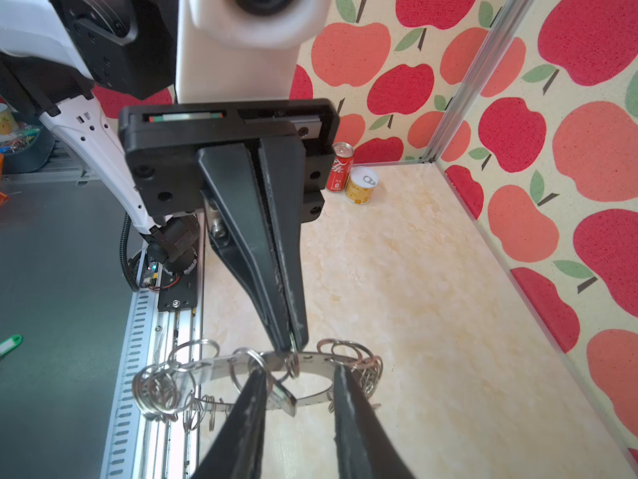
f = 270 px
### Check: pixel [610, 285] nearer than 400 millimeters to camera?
No.

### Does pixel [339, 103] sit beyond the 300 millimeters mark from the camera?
Yes.

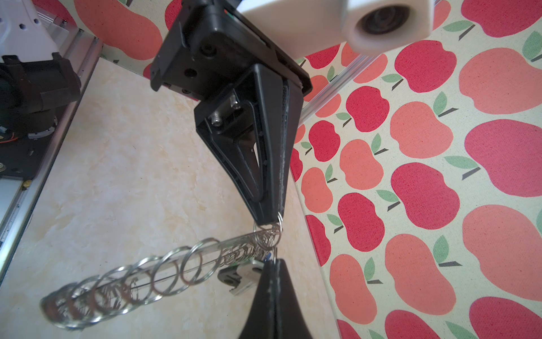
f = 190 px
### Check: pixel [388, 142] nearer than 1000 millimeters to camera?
Yes.

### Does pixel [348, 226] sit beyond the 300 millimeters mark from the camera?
Yes.

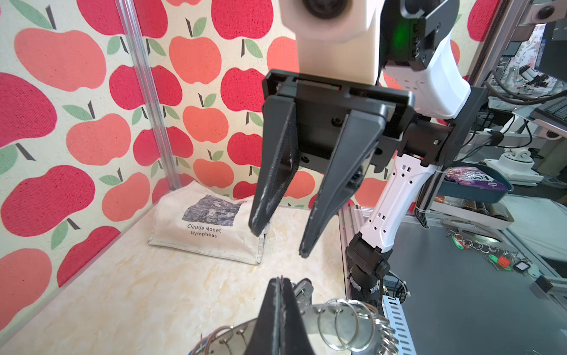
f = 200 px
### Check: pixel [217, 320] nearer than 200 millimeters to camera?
No.

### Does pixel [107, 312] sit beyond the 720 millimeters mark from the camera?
No.

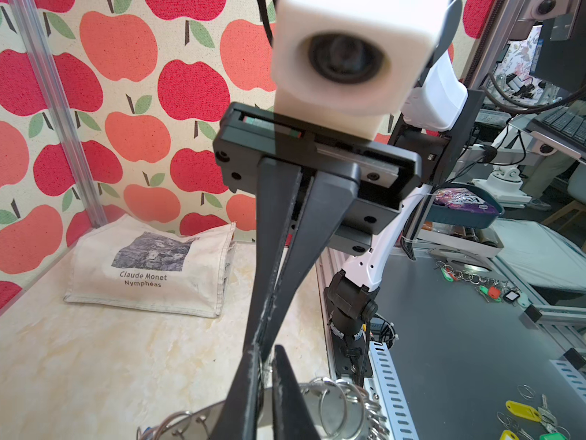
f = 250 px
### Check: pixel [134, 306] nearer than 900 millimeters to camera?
Yes.

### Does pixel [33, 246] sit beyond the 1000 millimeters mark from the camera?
No.

